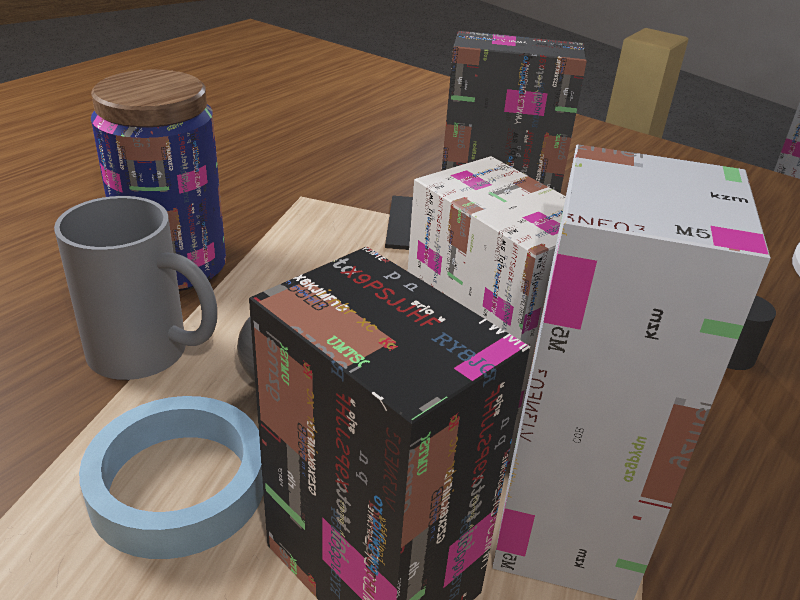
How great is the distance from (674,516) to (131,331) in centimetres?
34.9

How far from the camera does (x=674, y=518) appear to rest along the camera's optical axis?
434 mm

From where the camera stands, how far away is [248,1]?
3.860 m

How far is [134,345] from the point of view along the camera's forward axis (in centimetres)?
48.7

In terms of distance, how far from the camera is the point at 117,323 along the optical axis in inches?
18.69

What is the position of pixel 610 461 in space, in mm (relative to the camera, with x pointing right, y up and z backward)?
(94, -72, -336)

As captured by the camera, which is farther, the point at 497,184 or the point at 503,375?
the point at 497,184

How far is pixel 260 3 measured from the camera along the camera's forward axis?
12.603 feet

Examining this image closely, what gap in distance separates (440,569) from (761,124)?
2.953m

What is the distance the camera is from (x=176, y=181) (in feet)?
1.746

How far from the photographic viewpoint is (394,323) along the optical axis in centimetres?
29.8

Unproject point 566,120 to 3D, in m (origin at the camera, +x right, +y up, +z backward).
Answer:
(0.116, 0.125, -0.527)

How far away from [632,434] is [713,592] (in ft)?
0.446

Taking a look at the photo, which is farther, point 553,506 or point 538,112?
point 538,112

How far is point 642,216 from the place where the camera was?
0.928 ft

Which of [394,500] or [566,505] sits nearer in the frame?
[394,500]

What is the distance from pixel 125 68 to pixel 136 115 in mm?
552
